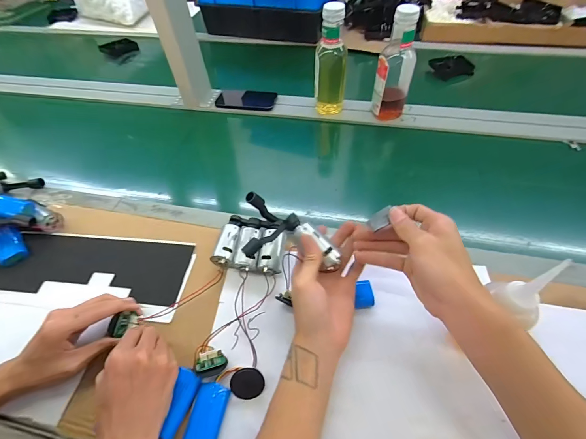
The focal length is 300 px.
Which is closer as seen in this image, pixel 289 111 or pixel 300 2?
pixel 289 111

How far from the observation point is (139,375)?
293 mm

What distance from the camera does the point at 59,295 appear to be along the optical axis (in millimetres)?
431

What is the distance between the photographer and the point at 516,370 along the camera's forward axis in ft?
0.845

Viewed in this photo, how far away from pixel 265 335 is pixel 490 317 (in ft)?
0.832

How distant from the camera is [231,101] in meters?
1.093

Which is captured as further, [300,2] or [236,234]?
[300,2]

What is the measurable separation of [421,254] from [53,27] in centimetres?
150.5

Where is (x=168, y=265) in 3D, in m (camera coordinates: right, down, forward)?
(-0.191, 0.070, 0.461)

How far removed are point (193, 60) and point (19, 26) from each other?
0.940 m

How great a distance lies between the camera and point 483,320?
261 mm

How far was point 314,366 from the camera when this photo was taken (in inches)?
12.07

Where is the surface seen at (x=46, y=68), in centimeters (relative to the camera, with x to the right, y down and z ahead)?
(-117.4, -72.1, 142.4)

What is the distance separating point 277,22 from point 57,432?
1.016 meters

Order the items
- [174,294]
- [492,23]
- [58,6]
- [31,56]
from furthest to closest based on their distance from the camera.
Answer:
[31,56] > [58,6] > [492,23] > [174,294]

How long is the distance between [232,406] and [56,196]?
51.4cm

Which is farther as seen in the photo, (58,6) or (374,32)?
(58,6)

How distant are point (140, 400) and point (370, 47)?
957mm

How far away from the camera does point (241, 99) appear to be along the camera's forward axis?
1.087 m

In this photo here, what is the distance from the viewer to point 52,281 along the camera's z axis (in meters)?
0.449

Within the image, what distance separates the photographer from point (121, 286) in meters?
0.439

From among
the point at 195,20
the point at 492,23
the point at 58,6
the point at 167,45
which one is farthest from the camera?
the point at 58,6

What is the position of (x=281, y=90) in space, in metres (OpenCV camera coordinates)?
(-0.037, -0.431, 1.001)
